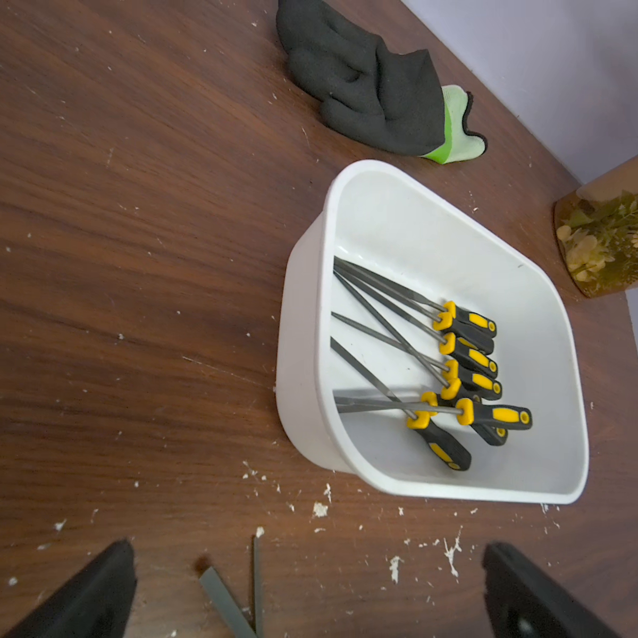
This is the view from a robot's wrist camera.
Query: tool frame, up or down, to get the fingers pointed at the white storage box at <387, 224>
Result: up
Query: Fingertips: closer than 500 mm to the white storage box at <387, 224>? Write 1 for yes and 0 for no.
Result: 1
